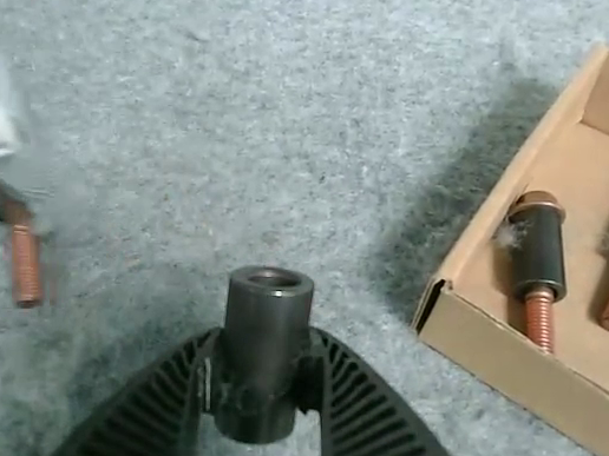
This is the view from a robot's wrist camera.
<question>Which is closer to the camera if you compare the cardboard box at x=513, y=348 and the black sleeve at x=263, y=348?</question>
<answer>The black sleeve.</answer>
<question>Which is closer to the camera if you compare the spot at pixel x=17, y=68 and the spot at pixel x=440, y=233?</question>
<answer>The spot at pixel x=440, y=233.</answer>
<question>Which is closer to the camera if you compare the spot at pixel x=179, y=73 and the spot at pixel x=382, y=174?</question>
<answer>The spot at pixel x=382, y=174.</answer>
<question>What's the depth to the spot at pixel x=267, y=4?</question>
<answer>32.4 centimetres.</answer>
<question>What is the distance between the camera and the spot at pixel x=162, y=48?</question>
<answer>29.3 centimetres.</answer>
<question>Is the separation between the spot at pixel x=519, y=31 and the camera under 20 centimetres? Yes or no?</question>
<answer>No.</answer>
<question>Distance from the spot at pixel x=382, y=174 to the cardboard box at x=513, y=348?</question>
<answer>10.5 centimetres.</answer>
